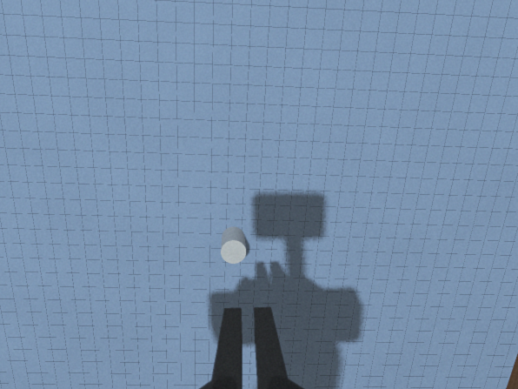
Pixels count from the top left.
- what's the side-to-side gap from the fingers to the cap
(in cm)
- Left: 0.9 cm.
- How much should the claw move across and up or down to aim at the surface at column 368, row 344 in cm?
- Right: 11.7 cm, down: 13.1 cm.
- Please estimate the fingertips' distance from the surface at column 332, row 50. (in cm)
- About 20.4 cm.
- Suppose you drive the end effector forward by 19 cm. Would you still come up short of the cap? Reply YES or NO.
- NO.
